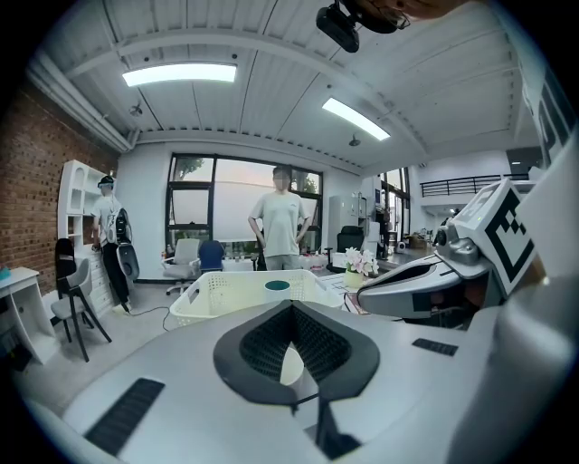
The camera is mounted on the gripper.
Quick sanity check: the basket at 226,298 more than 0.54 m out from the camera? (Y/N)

N

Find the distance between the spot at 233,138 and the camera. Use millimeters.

2206 mm

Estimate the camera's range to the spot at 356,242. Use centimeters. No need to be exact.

232 cm

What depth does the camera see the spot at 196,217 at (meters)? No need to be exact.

2.44 m

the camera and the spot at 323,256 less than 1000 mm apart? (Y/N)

N

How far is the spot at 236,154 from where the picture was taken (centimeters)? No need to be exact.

253 cm

